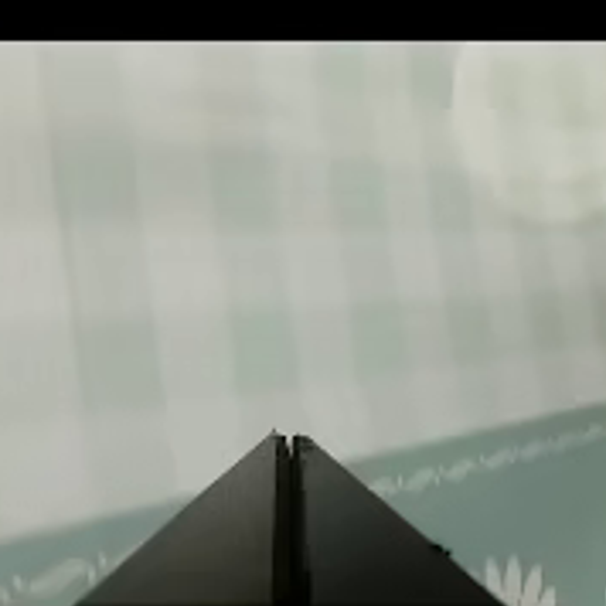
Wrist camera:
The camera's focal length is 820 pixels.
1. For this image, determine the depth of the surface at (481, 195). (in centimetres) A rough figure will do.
52 centimetres
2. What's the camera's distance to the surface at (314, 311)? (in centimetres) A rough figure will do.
42 centimetres
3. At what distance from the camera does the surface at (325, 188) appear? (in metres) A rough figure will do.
0.44 metres
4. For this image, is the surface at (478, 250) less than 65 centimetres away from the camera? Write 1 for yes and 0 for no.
1
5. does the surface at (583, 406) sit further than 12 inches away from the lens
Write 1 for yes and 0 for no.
1
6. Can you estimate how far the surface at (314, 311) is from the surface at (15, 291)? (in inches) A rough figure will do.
6 inches
